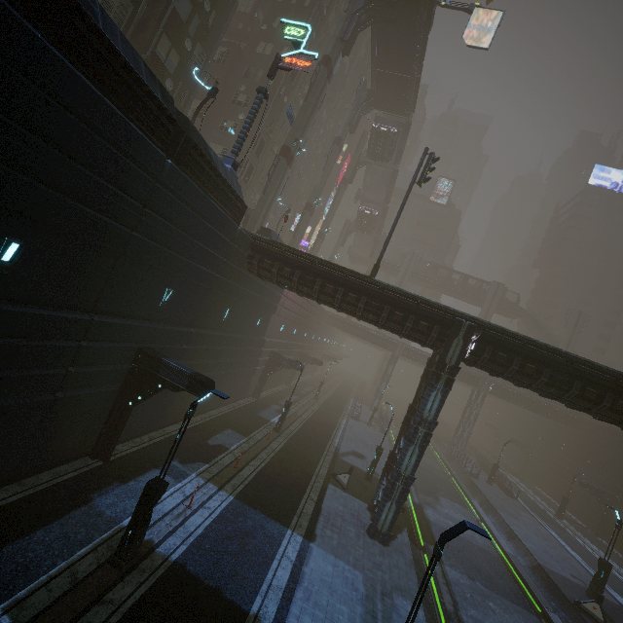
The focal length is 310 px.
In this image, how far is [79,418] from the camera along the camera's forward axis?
1186 cm

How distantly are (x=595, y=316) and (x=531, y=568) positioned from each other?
222ft

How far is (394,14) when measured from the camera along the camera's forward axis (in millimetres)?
28578

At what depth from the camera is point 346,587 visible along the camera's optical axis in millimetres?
11859

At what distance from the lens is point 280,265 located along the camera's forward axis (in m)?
18.2

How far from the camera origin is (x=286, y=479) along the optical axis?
702 inches

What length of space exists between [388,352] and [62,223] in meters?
66.8

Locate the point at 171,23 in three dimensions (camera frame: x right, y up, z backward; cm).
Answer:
(-860, 1770, -1917)

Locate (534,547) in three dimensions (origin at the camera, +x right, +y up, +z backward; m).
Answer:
(16.93, -17.89, -23.61)

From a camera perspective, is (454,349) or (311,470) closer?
(454,349)

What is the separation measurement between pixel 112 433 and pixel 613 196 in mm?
100110

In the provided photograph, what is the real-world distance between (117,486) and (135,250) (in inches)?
354

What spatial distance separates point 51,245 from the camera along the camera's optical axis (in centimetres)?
856

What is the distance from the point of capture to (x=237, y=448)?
18.9 m

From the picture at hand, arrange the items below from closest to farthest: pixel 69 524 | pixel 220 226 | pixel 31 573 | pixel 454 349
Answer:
pixel 31 573 → pixel 69 524 → pixel 220 226 → pixel 454 349

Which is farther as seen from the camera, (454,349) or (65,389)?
(454,349)

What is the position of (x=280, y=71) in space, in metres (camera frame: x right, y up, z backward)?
(-3.06, 23.93, -31.06)

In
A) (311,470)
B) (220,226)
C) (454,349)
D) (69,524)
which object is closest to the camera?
(69,524)

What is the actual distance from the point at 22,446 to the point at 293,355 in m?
31.0

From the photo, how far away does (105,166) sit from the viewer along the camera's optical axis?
29.1ft

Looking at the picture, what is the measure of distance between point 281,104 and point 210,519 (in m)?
36.8

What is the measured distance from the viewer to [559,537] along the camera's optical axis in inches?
1113

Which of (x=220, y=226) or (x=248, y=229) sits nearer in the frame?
(x=220, y=226)
